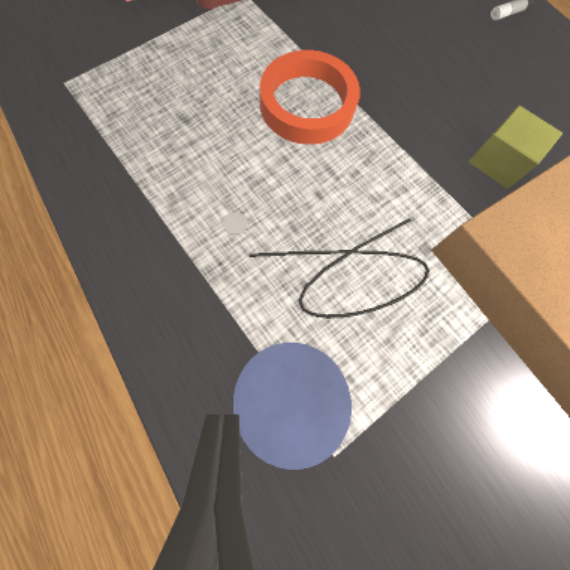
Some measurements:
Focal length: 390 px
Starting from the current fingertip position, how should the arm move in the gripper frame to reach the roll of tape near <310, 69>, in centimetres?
The roll of tape near <310, 69> is 6.8cm right, 14.7cm up and 36.2cm forward.
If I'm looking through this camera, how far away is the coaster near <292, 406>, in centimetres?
The coaster near <292, 406> sits about 30.6cm away.
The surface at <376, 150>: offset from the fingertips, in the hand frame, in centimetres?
The move is 13.2cm right, 6.7cm up and 31.1cm forward.
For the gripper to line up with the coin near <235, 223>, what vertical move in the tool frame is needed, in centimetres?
Just 0.4cm up.
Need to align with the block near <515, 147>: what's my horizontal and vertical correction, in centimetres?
Translate 24.2cm right and 7.3cm up.
